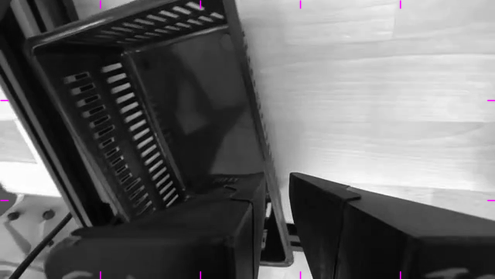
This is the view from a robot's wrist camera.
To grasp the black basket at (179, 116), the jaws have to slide left.
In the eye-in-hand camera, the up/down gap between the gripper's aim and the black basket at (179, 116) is 7 mm up.
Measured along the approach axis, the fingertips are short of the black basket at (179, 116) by 91 mm.
